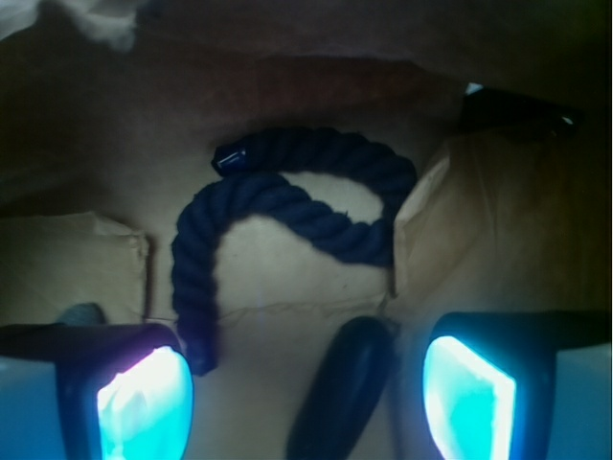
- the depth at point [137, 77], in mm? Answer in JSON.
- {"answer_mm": 100}
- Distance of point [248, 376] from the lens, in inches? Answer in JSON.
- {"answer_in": 5.3}
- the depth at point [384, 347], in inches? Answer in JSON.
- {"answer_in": 4.7}
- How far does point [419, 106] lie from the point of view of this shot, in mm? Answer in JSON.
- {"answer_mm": 129}
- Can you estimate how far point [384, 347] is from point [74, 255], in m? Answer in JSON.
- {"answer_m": 0.135}
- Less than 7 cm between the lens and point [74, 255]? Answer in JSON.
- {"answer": false}
